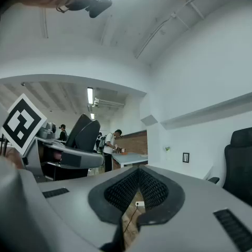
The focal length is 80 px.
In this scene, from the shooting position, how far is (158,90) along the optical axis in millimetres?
1429

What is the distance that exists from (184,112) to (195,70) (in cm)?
63.7

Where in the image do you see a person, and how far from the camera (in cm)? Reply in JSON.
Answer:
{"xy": [110, 148], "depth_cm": 205.5}

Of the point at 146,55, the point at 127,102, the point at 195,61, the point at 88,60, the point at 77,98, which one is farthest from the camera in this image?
the point at 77,98

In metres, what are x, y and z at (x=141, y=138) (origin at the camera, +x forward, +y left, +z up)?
(2.221, -0.453, -0.357)

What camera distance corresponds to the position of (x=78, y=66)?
113.3cm

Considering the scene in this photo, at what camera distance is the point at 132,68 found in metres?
1.501

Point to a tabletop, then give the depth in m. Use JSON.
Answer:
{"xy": [130, 159], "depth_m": 1.650}

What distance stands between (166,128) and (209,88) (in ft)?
3.245

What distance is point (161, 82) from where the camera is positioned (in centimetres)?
134.7

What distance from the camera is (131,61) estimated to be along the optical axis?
153.1cm

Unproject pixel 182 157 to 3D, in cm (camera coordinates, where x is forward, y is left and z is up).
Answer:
(101.2, -88.0, -50.8)

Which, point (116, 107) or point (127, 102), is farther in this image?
point (116, 107)

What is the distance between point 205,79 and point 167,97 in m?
0.668

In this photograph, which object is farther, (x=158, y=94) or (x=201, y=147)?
(x=158, y=94)

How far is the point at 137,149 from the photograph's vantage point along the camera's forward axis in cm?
243.7

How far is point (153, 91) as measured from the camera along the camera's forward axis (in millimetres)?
1488

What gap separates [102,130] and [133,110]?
3.710 meters

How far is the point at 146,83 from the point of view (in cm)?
157.5
